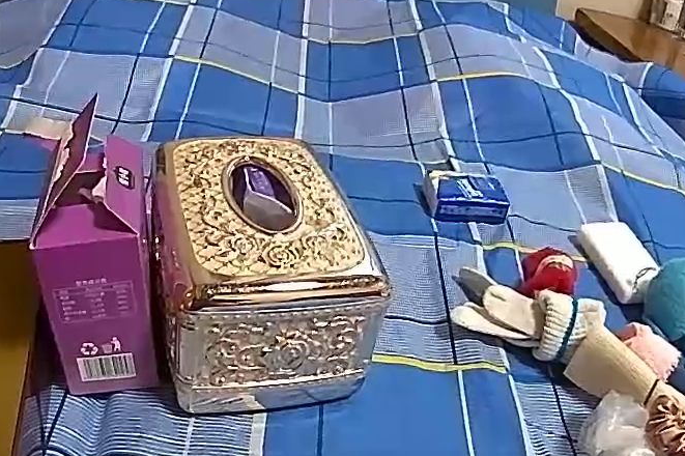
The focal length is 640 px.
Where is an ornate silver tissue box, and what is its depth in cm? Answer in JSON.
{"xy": [267, 274], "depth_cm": 33.5}
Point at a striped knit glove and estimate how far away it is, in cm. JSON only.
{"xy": [549, 311], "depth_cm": 42.8}
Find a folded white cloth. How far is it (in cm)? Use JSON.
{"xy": [615, 248], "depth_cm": 53.8}
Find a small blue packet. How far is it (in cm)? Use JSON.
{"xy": [466, 196], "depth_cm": 56.5}
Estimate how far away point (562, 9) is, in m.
1.301
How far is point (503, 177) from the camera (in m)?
0.644
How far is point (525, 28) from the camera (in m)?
0.970
